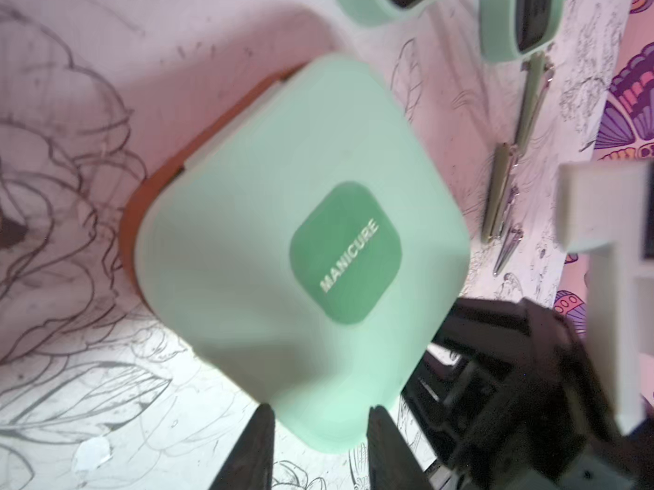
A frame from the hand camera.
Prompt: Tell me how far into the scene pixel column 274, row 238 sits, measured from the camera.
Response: 9.6 cm.

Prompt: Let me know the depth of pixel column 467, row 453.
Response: 13.4 cm.

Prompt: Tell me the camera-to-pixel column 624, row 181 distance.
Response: 10.4 cm.

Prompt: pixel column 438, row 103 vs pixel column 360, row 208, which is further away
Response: Pixel column 438, row 103.

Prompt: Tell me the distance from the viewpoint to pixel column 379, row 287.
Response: 11.9 cm.

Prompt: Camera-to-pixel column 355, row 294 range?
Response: 11.3 cm.

